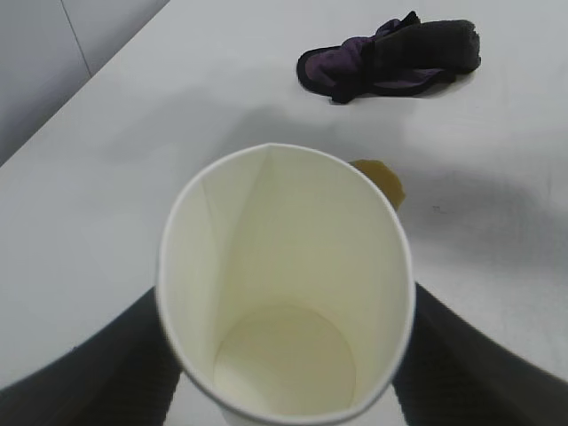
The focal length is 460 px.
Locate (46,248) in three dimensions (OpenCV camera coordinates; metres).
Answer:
(-0.143, 0.028, 0.271)

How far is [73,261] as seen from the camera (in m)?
0.264

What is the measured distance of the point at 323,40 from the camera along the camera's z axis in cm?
41.6

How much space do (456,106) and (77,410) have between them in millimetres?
342

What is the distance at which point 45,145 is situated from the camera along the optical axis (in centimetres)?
33.0

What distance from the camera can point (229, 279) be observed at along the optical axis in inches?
5.75

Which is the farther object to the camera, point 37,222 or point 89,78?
point 89,78

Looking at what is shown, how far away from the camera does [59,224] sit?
28.3cm

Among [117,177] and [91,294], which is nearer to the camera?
[91,294]

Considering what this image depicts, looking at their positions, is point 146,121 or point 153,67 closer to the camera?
point 146,121

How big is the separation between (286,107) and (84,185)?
0.508 feet

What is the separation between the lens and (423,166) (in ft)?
1.022

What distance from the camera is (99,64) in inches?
16.73

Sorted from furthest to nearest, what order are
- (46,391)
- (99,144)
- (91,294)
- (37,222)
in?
(99,144) > (37,222) > (91,294) > (46,391)

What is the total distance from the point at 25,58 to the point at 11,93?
3.0 centimetres

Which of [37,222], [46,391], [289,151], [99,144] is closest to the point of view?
[46,391]

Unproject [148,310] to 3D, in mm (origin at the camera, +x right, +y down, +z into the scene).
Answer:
(-30, 23, 99)

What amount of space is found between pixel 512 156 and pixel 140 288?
0.836ft

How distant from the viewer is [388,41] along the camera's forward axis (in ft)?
1.154

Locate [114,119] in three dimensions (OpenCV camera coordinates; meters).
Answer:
(-0.134, -0.062, 0.350)

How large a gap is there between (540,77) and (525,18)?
0.094m

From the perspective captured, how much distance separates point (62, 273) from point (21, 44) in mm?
197

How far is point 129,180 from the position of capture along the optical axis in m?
0.307
